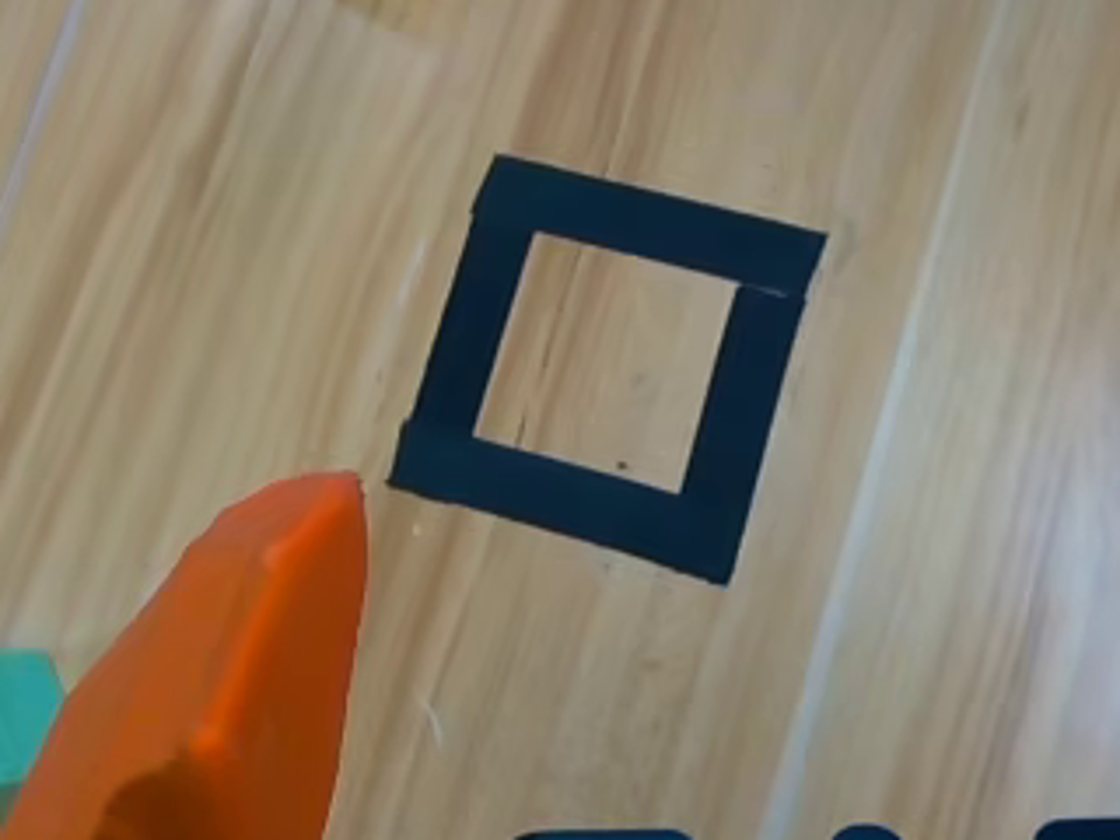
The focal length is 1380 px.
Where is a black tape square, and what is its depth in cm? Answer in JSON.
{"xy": [687, 530], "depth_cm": 38.0}
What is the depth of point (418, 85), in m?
0.417
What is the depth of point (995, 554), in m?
0.364
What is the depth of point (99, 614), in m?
0.407
